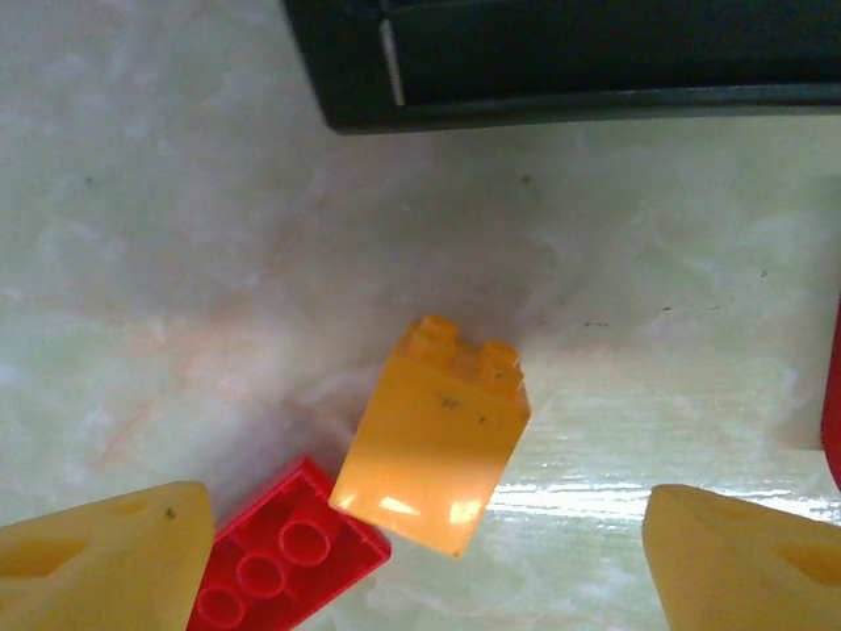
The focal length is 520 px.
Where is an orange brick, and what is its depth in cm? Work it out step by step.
Position in the image: (430, 455)
Opposite edges: (368, 404), (506, 463)
Size in pixels = sqrt((506 - 368)**2 + (463 - 404)**2) = 150 px
Real size ~ 3.1 cm
Depth = focal length * real size / size in pixels = 520 * 3.1 / 150 = 10.7 cm
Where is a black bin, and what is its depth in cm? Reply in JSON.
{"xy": [565, 66], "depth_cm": 8.7}
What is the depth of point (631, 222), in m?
0.12
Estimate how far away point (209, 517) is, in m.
0.09
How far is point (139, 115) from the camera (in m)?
0.13
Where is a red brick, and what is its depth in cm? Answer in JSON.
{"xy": [283, 559], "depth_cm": 13.1}
